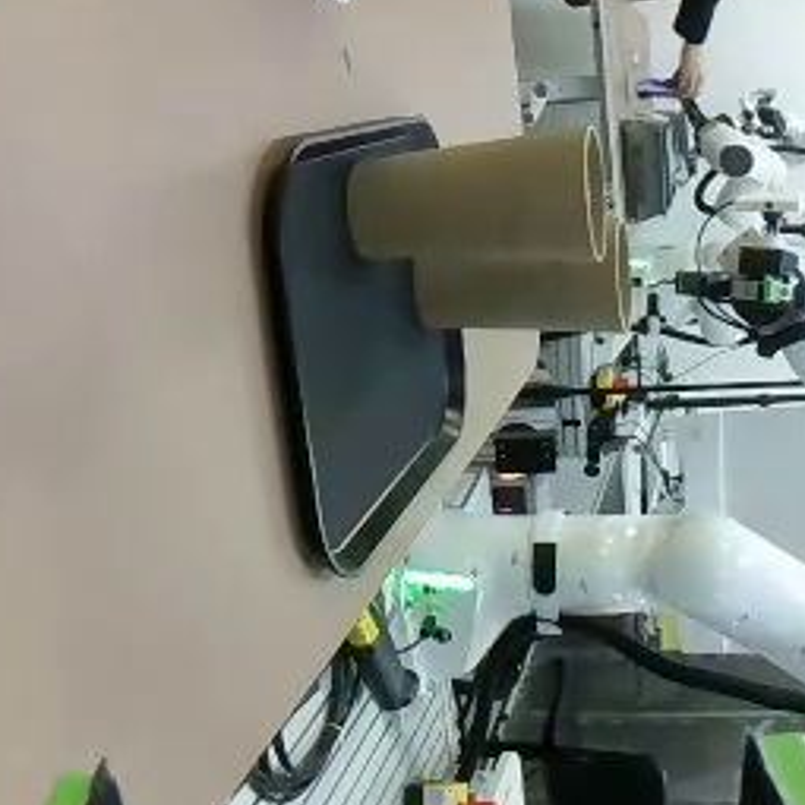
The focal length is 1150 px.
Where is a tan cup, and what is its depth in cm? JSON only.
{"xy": [500, 200], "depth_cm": 68.6}
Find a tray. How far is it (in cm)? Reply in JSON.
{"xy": [374, 383], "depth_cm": 76.1}
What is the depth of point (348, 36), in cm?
74.7
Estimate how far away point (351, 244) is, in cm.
73.2
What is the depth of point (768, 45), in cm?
332.6
